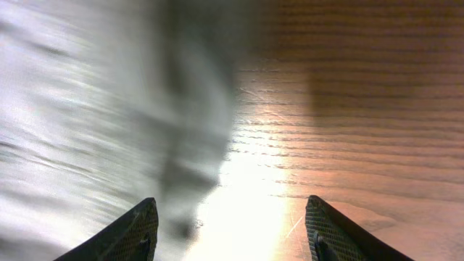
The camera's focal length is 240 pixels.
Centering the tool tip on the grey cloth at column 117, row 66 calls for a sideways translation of 5.7 cm left.
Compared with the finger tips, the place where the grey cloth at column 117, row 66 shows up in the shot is higher.
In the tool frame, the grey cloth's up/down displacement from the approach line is 5.1 cm up.
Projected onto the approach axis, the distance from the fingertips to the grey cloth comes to 4.8 cm.
